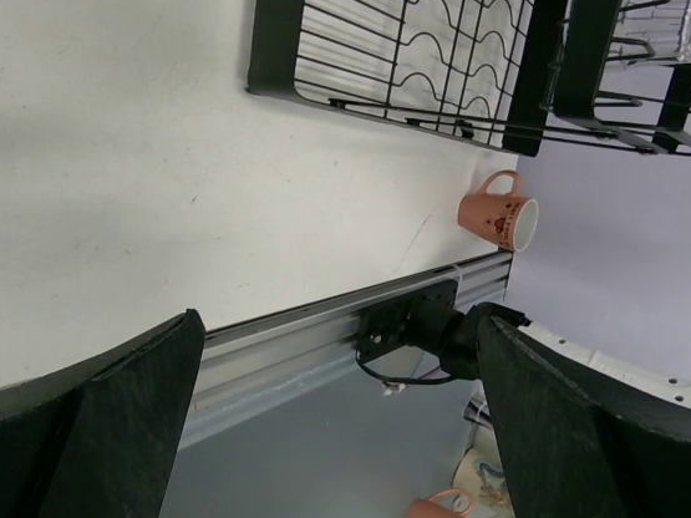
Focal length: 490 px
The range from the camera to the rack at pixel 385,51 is 44cm.
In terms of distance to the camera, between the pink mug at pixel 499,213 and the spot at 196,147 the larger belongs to the pink mug at pixel 499,213.
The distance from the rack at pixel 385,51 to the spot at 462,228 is 31cm.
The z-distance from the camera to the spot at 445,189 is 61cm.
